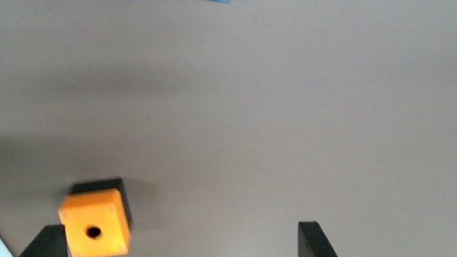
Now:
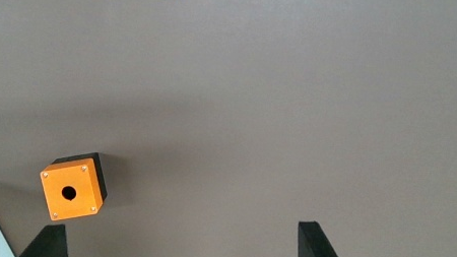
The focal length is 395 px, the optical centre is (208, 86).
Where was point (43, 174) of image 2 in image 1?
[62, 211]
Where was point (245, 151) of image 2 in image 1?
[291, 178]
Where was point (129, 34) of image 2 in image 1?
[161, 45]
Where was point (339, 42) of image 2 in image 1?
[416, 60]
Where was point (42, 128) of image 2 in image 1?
[56, 151]
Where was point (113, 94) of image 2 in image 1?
[140, 115]
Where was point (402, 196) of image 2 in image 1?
[456, 224]
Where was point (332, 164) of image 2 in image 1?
[386, 191]
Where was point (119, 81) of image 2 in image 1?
[148, 100]
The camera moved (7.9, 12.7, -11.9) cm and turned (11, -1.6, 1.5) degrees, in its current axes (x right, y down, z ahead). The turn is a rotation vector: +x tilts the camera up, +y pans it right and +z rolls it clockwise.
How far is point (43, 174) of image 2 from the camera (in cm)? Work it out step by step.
Same point in image 1: (62, 211)
Lens distortion: small
Without the rotation = (62, 211) rotated by (-11, 1.6, -1.5) degrees = (67, 303)
Shift in y = 303 - 174 = 129 px
Pixels from centre = 303 - 86 = 217 px
Depth = (focal length · move down - pixels from centre · move ahead) / shift = (395 · 12.7 - 217 · (-11.9)) / 129 = (5016.5 - (-2582.3)) / 129 = 7598.8 / 129 = 58.9 cm
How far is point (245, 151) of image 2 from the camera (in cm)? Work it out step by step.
Same point in image 1: (291, 178)
Lens distortion: small
Without the rotation = (291, 178) rotated by (-11, 1.6, -1.5) degrees = (312, 261)
Shift in y = 261 - 151 = 110 px
Pixels from centre = 261 - 86 = 175 px
Depth = (focal length · move down - pixels from centre · move ahead) / shift = (395 · 12.7 - 175 · (-11.9)) / 110 = (5016.5 - (-2082.5)) / 110 = 7099 / 110 = 64.5 cm
